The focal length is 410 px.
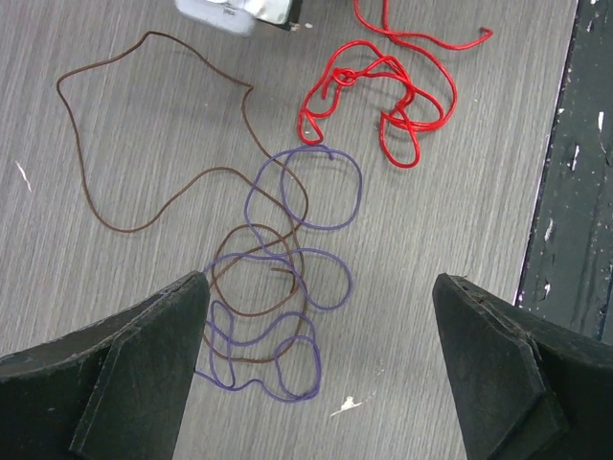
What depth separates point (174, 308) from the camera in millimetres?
118

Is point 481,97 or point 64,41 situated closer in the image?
point 481,97

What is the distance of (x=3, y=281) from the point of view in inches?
12.63

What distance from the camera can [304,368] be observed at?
29.6 centimetres

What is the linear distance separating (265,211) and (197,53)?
0.126 m

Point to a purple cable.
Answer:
[360, 185]

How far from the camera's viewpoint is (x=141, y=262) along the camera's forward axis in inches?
12.26

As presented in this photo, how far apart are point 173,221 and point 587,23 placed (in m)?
0.337

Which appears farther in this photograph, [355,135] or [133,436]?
[355,135]

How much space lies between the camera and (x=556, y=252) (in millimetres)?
282

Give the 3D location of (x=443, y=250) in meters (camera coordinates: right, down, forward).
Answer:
(0.099, 0.015, 0.291)

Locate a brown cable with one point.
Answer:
[77, 145]

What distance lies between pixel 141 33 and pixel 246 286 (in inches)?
8.15

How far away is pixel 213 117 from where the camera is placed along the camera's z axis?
312 millimetres

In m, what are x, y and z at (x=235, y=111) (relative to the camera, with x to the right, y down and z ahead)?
(-0.052, -0.087, 0.310)

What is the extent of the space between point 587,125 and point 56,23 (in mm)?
404

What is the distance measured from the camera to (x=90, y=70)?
0.323 metres

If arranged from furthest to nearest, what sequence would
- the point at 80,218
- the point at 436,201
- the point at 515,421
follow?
the point at 80,218 → the point at 436,201 → the point at 515,421

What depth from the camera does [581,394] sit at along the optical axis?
0.062 m
